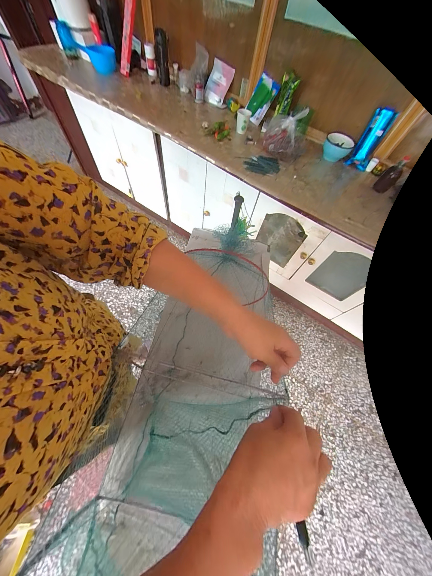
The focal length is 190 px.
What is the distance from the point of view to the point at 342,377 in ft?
3.853

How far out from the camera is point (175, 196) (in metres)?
1.173

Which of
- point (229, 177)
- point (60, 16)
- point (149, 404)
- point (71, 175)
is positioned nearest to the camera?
point (71, 175)

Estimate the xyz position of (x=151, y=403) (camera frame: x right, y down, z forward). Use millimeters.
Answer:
(-151, 268, 443)

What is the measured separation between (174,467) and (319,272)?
1.021m

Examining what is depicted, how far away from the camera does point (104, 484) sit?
1.207ft

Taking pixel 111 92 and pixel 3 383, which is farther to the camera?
pixel 111 92

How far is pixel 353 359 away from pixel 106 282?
1.694 m

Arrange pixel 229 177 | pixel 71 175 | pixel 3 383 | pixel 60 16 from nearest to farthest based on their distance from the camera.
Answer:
pixel 3 383
pixel 71 175
pixel 229 177
pixel 60 16

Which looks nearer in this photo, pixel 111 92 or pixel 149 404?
pixel 149 404

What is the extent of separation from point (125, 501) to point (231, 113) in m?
1.613

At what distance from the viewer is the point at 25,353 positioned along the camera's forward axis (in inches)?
6.42

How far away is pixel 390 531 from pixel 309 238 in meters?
1.386

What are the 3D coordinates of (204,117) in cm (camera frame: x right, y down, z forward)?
(-6.1, -90.5, 100.9)

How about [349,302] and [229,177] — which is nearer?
[229,177]

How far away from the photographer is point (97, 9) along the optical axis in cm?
95.6

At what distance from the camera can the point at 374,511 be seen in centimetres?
88.6

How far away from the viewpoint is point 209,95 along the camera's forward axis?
3.474 ft

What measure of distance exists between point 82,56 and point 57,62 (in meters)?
0.150

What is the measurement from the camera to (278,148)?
0.931 m

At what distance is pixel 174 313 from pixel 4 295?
403mm

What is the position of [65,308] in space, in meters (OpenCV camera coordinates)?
(-0.159, 0.022, 0.202)

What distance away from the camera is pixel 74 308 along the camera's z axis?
0.705ft
